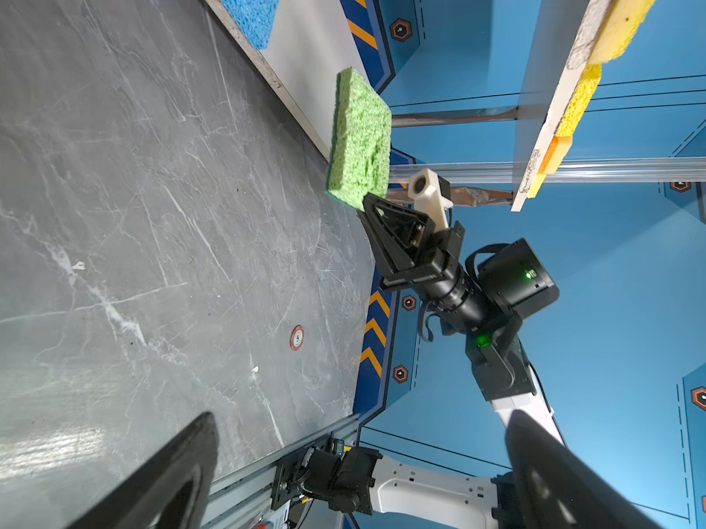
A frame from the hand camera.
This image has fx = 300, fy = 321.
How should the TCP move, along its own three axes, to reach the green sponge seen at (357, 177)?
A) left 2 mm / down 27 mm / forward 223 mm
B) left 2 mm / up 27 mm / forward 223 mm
B)
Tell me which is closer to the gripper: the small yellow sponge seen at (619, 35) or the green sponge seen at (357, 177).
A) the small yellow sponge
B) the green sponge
B)
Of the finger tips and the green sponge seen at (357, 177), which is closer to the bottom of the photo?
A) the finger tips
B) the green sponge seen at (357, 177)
A)
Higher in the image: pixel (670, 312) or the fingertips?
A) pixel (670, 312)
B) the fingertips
A)
